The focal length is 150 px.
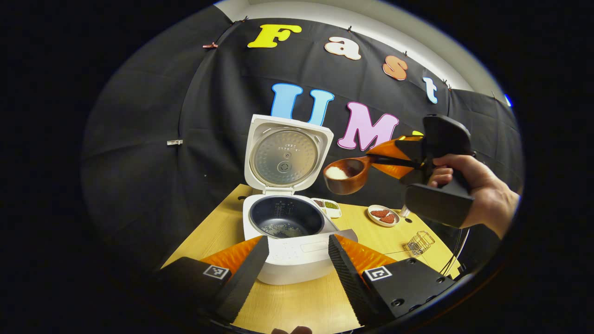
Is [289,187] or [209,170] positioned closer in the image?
[289,187]

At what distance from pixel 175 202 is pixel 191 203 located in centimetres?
12.5

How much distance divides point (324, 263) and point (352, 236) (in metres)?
0.092

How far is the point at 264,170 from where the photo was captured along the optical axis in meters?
0.425

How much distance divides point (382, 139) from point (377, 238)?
24.41 inches

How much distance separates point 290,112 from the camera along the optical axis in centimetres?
69.9

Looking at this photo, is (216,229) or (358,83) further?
(358,83)

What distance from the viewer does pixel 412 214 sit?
0.747 metres

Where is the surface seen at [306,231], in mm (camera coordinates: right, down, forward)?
(32, 226, 442)

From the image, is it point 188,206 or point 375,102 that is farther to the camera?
point 188,206

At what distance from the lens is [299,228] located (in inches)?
18.31

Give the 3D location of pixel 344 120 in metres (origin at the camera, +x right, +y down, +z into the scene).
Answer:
(0.258, -0.297, 0.722)

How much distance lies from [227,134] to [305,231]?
653mm

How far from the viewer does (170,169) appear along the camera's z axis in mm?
628

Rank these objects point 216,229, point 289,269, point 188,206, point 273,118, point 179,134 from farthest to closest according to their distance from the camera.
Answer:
point 188,206 → point 179,134 → point 216,229 → point 273,118 → point 289,269

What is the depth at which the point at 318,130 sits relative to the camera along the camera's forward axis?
1.286 ft

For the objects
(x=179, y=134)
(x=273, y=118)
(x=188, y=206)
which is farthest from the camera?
(x=188, y=206)

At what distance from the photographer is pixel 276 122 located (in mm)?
347

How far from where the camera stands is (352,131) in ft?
2.434

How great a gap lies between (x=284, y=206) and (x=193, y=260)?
0.417 meters

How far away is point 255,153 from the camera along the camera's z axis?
38.3 centimetres

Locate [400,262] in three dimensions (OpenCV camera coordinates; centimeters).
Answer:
(7.3, 7.4, 6.3)

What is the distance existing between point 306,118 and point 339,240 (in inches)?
27.39
